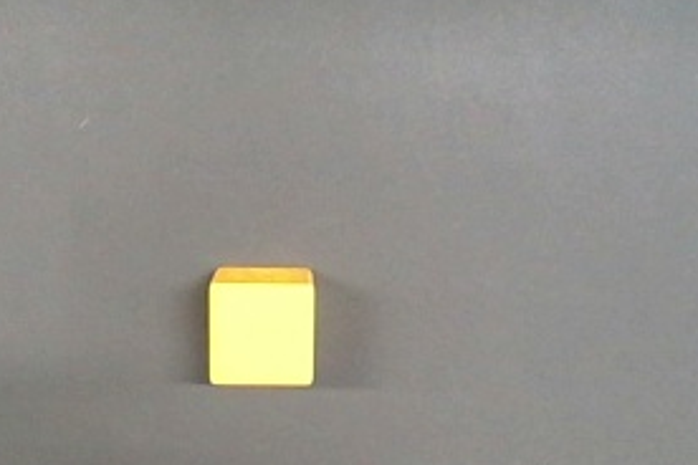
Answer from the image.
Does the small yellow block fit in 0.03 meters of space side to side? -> No.
